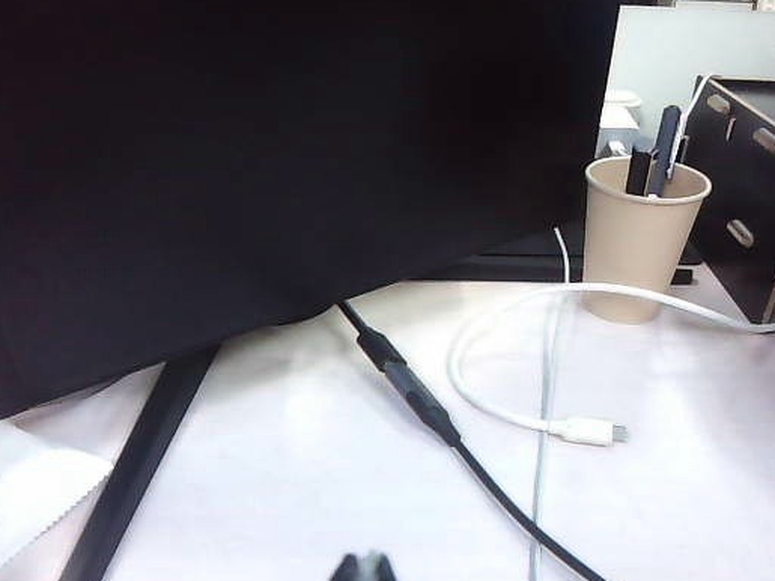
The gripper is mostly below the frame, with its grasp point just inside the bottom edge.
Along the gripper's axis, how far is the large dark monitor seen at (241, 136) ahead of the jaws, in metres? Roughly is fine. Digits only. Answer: 0.23
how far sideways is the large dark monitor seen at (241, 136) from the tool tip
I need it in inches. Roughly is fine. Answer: left 3
